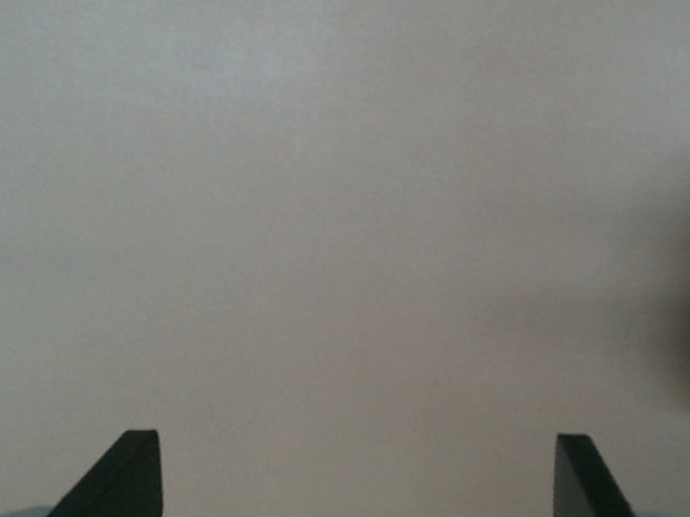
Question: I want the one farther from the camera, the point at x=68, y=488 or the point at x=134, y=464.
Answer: point at x=68, y=488

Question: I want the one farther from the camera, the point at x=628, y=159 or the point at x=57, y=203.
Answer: point at x=57, y=203

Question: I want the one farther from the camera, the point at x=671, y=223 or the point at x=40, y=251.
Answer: point at x=40, y=251

